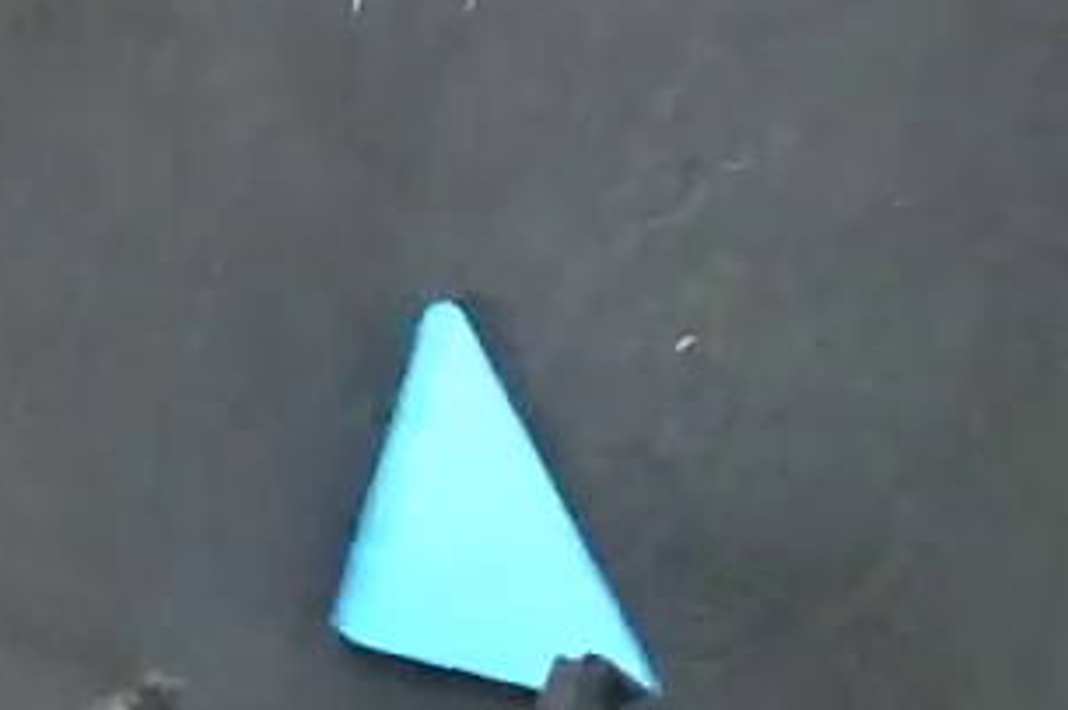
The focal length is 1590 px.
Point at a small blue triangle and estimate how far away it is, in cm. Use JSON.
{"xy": [474, 578], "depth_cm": 15.8}
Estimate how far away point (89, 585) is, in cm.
15.8
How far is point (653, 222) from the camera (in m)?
0.165
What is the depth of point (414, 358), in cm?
15.8
